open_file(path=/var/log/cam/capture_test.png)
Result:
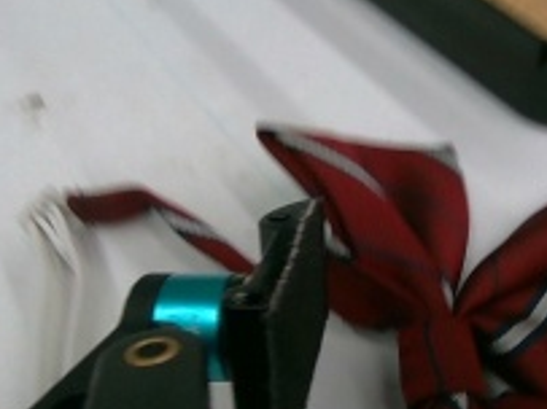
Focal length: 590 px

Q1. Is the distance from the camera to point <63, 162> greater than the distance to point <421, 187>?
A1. Yep.

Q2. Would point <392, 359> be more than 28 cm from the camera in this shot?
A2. Nope.

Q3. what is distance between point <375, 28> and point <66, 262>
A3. Approx. 12.2 cm.

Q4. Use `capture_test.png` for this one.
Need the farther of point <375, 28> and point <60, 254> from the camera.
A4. Point <375, 28>.

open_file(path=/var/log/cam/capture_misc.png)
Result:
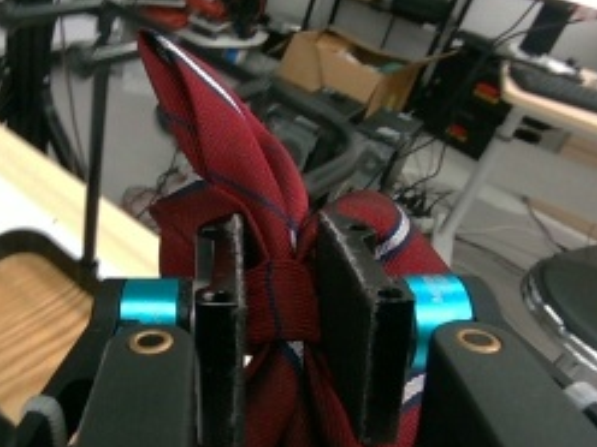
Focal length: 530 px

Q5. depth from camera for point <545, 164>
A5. Approx. 166.4 cm.

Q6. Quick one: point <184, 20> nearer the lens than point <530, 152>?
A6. Nope.

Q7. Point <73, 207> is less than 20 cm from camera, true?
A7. Nope.

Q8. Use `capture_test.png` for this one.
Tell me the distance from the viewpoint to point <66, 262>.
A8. Approx. 15.6 cm.

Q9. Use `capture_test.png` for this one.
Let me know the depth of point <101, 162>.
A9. Approx. 17.7 cm.

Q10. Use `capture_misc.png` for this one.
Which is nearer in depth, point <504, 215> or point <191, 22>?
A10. Point <504, 215>.

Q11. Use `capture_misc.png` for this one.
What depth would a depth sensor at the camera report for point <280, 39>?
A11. Approx. 304.3 cm.

